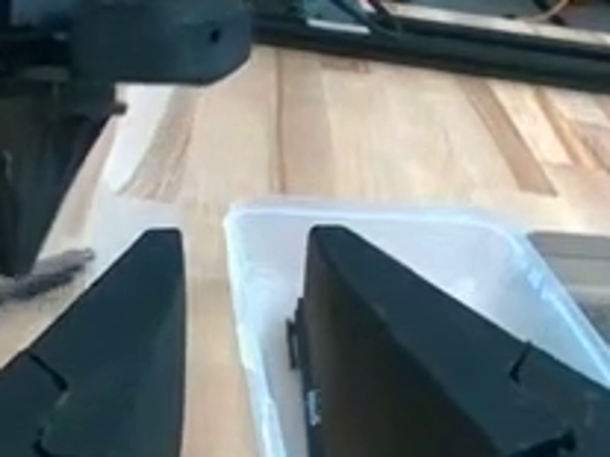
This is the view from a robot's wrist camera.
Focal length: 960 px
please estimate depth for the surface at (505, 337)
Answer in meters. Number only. 0.082
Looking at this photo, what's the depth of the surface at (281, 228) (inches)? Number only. 17.0
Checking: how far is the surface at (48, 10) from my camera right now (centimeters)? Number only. 30.7
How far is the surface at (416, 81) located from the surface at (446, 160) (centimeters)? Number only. 14.2
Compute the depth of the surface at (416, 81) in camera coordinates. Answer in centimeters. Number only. 73.0
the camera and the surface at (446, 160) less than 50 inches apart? yes
